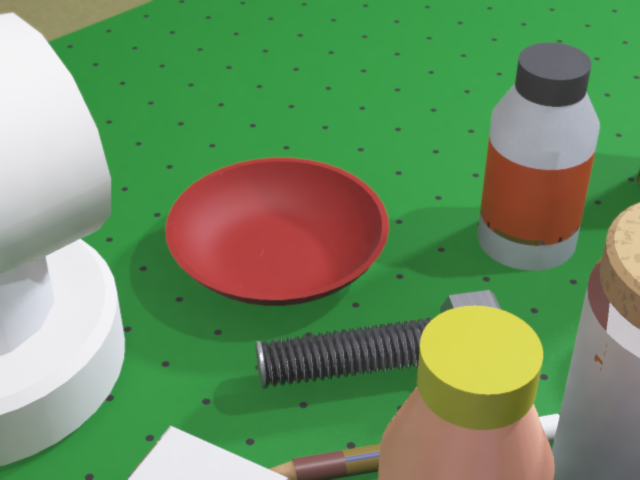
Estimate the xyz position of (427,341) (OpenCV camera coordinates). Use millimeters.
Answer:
(27, 25, 267)

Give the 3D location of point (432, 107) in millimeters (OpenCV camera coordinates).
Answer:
(62, -73, 596)

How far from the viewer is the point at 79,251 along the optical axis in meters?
0.451

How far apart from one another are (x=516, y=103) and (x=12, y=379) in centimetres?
23.1

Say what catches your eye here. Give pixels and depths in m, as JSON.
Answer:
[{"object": "bottle", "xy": [539, 160], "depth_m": 0.454}]

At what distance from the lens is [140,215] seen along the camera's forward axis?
52.5cm

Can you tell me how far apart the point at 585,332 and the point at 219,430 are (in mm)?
163

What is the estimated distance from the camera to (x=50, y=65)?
37.0 centimetres

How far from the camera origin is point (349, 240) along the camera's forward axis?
19.69 inches

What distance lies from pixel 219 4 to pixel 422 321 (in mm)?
327

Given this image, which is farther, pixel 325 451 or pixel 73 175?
pixel 325 451

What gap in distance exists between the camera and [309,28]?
663mm

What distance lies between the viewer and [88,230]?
0.404m

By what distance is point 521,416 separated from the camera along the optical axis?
0.264 m

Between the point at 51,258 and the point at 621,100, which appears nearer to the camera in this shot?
the point at 51,258

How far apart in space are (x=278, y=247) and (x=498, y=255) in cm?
10.1

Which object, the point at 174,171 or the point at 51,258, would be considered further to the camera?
the point at 174,171

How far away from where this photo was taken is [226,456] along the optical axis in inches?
8.33
